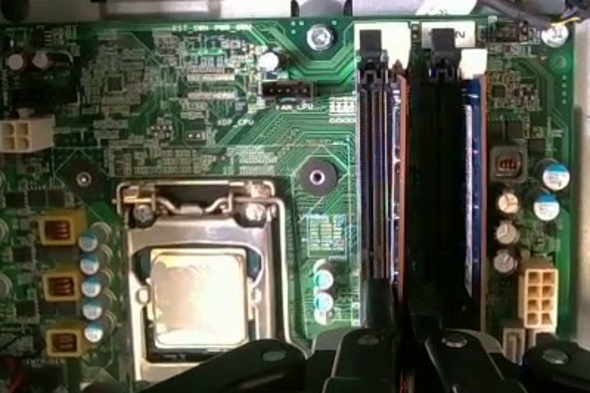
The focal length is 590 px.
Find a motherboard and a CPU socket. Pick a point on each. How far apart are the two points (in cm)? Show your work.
Motherboard: pixel (121, 203), depth ~ 18.1 cm
CPU socket: pixel (202, 237), depth ~ 18.2 cm
Difference in the image plane ~ 2.7 cm
Depth difference = 18.2 - 18.1 = 0.1 cm
Total distance = sqrt(difference in the image plane**2 + depth difference**2) = sqrt(2.7**2 + 0.1**2) = 2.7 cm
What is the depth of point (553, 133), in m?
0.18
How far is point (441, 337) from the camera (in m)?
0.12
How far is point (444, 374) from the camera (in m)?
0.10
